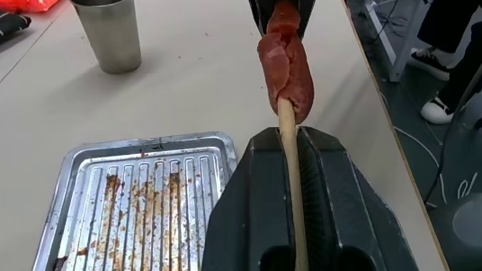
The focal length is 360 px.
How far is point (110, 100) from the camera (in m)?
0.363
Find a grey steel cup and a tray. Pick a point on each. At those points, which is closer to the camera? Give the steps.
Grey steel cup: pixel (103, 26), depth ~ 36.3 cm
Tray: pixel (117, 265), depth ~ 22.7 cm
Depths: 22.7 < 36.3
Closer: tray
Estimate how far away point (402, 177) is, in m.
0.288
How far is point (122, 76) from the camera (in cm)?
39.5
